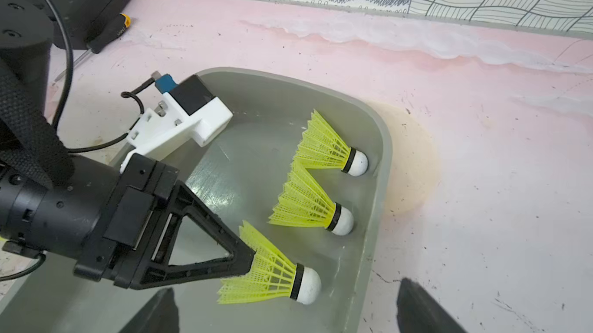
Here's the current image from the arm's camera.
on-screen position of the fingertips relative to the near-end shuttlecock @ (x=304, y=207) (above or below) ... below
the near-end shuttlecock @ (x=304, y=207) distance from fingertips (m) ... 0.175
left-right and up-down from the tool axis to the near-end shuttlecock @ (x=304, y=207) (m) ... right: 0.016, down: 0.088
